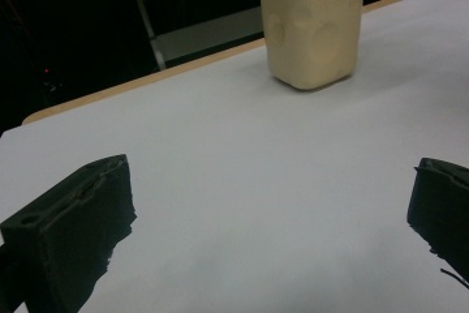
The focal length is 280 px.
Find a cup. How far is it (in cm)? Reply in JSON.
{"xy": [312, 39], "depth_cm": 26.9}
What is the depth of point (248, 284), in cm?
15.3
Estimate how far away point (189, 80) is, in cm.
39.5
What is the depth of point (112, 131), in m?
0.315
